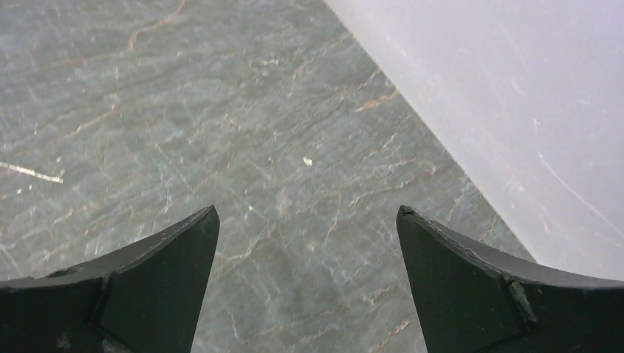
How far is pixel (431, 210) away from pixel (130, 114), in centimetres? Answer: About 29.4 centimetres.
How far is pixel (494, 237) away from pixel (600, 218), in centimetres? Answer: About 7.8 centimetres.
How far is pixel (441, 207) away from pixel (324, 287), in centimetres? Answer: About 13.5 centimetres.
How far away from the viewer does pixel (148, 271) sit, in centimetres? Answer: About 8.6 centimetres.
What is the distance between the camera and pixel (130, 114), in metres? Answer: About 0.298 metres.
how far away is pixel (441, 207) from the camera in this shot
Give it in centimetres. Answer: About 29.2 centimetres.
